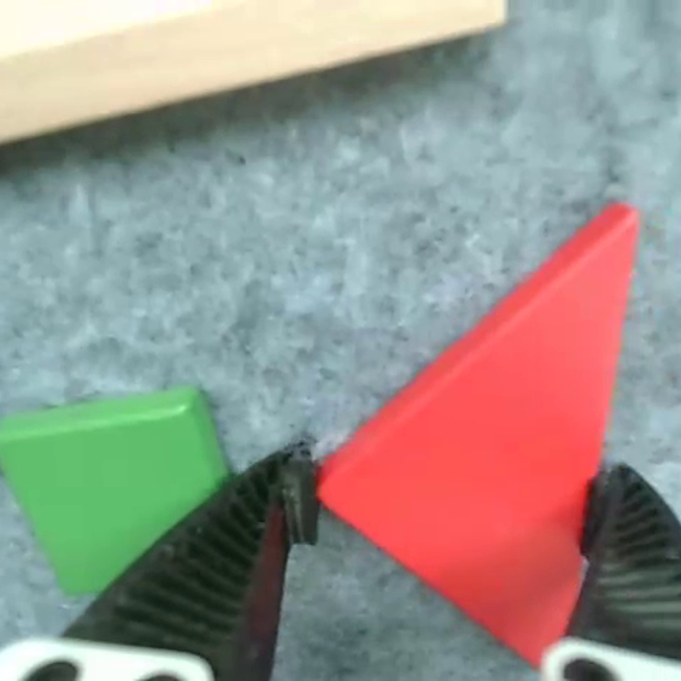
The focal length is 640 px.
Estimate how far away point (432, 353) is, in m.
0.106
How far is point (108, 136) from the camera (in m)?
0.094
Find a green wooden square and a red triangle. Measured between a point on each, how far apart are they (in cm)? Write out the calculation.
Green wooden square: pixel (105, 474), depth ≈ 10.6 cm
Red triangle: pixel (467, 475), depth ≈ 10.5 cm
Gap in the image plane ≈ 6.0 cm
Depth gap = 10.6 - 10.5 = 0.1 cm
Distance = √(gap in the image plane² + depth gap²) = √(6.0² + 0.1²) = 6.0 cm
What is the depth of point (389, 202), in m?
0.097
